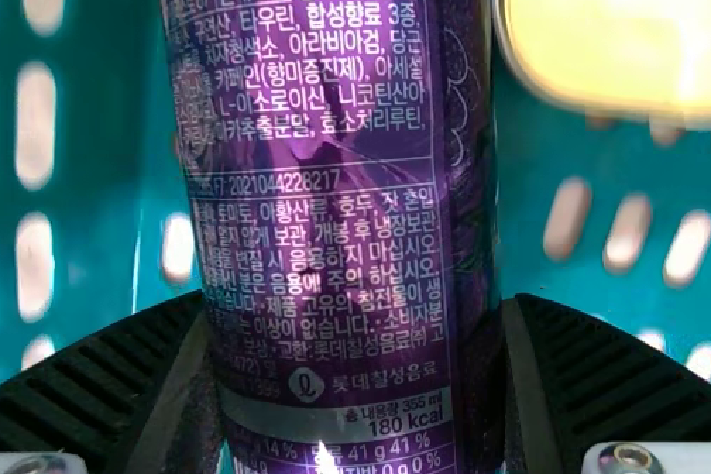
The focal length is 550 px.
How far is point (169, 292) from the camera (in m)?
0.166
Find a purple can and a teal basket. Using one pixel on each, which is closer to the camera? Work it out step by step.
Purple can: at (327, 51), depth ≈ 8.2 cm
Teal basket: at (710, 244), depth ≈ 15.4 cm
Compare the depths: 8.2 < 15.4
Closer to the camera: purple can
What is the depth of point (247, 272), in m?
0.091
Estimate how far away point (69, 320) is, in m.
0.145
